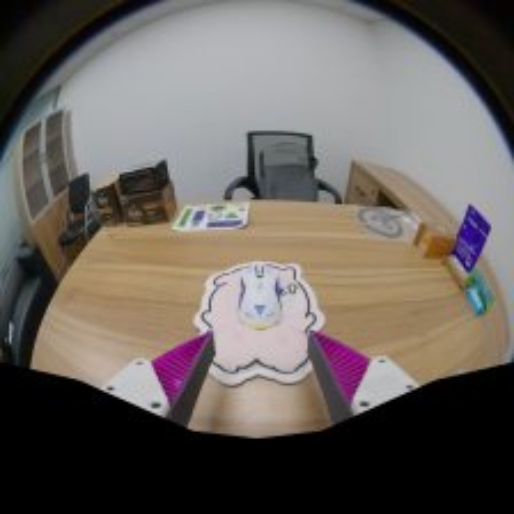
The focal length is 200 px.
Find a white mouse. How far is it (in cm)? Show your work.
Pixel: (260, 299)
Edge pixels: (242, 296), (278, 296)
Span in pixels = 278 - 242 = 36 px
Real span ≈ 5.4 cm
Depth = focal length · real span / span in pixels = 200 · 5.4 / 36 = 30.0 cm
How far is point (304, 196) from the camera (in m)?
1.06
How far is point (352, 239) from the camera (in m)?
0.45
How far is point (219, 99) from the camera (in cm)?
119.1
